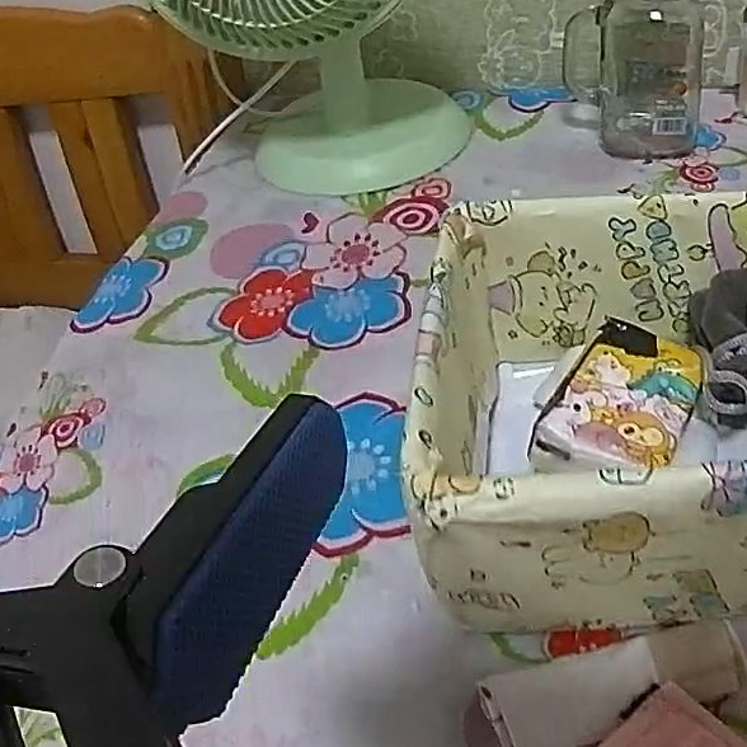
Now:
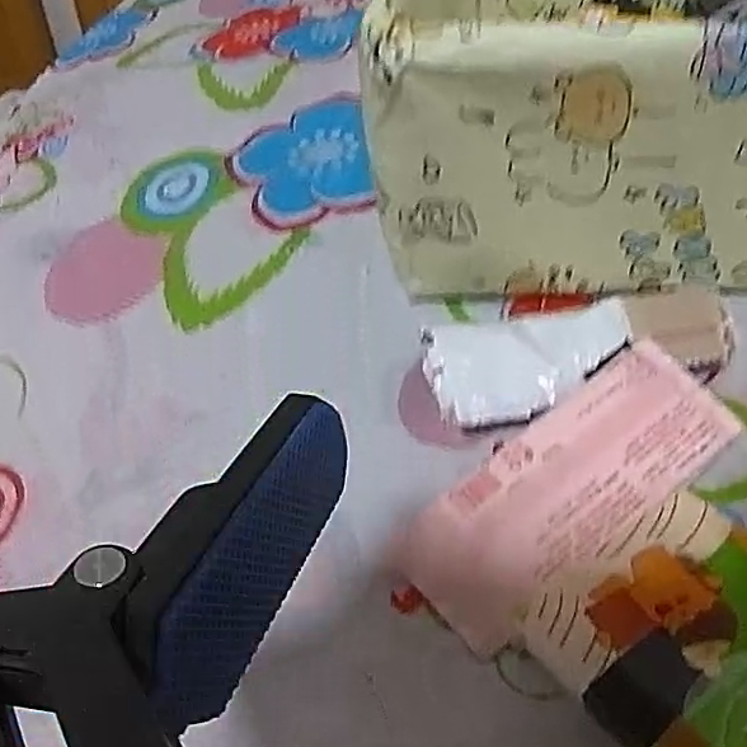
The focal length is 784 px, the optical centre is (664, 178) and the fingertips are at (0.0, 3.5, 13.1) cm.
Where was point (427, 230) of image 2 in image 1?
[474, 602]
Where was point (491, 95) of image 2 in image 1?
[527, 533]
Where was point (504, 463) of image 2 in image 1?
out of view
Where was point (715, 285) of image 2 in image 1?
[726, 616]
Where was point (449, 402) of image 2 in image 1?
[510, 744]
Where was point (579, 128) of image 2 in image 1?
[605, 546]
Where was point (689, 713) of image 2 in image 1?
out of view
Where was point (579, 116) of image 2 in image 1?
[605, 539]
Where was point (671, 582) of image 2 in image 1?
out of view
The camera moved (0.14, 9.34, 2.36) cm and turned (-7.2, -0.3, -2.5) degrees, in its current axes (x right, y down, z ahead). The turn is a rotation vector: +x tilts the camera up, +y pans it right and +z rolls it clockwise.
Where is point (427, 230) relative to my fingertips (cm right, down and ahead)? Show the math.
Same point in image 1: (474, 602)
Lens distortion: too large to triangulate
Estimated depth ≈ 22.0 cm
Right of the camera ≈ -6.9 cm
Down from the camera ≈ 1.5 cm
From the fingertips = (right, down, depth) − fingertips = (-6.9, 1.5, 22.0) − (0.0, 3.5, 13.1) = (-6.9, -2.0, 8.9) cm
Is that point where the fingertips would close? no
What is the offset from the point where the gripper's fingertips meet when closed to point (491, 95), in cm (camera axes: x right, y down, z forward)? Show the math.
Same point in image 1: (527, 533)
Lens distortion: too large to triangulate
Estimated depth ≈ 19.2 cm
Right of the camera = (x − centre x) × depth ÷ focal length = (491 − 664) × 19.2 ÷ 784 = -4.2 cm
Down from the camera = (y − centre y) × depth ÷ focal length = (95 − 178) × 19.2 ÷ 784 = -2.0 cm
From the fingertips = (right, down, depth) − fingertips = (-4.2, -2.0, 19.2) − (0.0, 3.5, 13.1) = (-4.2, -5.5, 6.1) cm
Is that point where the fingertips would close? no
